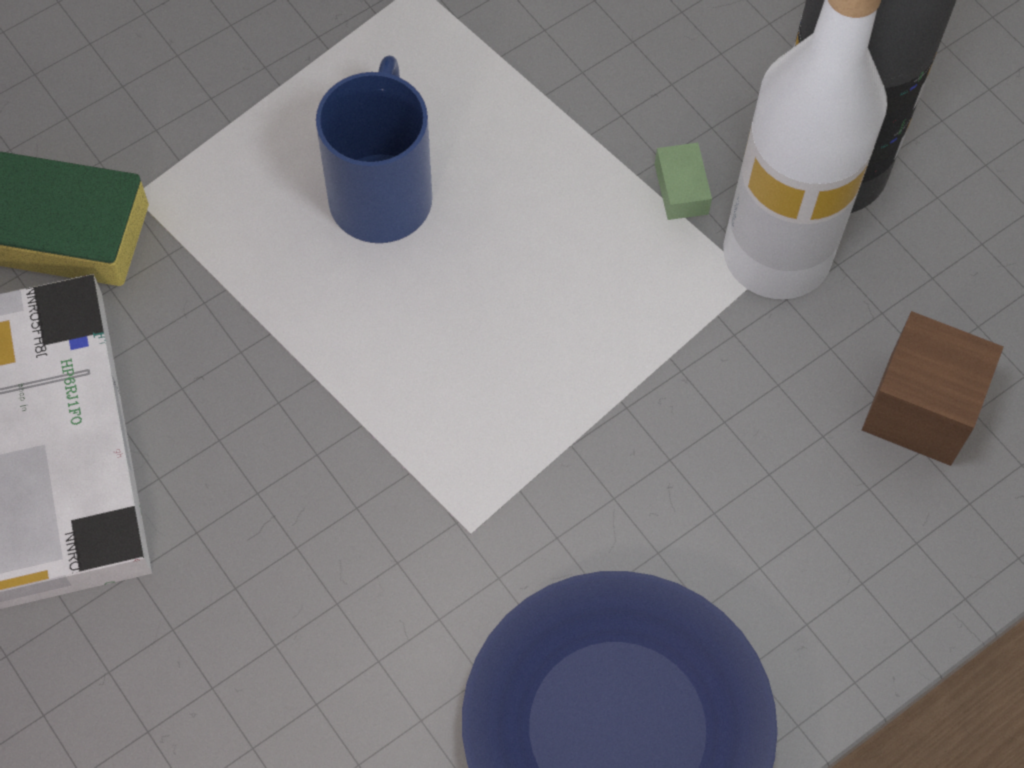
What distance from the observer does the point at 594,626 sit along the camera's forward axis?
3.643 feet

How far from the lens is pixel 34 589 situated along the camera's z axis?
1104mm

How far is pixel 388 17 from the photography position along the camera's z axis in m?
1.314

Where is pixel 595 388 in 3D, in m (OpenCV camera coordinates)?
(0.056, 0.003, 1.187)

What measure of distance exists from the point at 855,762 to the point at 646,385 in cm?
67.7

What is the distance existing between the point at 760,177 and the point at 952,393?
183mm

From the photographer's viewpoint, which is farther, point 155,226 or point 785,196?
point 155,226

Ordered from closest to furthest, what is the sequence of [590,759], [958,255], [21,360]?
[590,759], [21,360], [958,255]

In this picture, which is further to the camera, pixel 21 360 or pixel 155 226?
pixel 155 226

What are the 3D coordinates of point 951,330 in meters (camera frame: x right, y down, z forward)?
(0.282, -0.034, 1.141)

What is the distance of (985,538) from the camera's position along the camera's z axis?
1.147 metres

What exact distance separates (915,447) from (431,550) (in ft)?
1.065

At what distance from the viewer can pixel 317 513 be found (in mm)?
1149

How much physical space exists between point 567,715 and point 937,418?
298 millimetres

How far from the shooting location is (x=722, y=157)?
1.269 m

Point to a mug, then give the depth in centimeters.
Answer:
(375, 134), 123.5 centimeters

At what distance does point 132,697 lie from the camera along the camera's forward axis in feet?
3.597

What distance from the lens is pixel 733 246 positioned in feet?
3.937
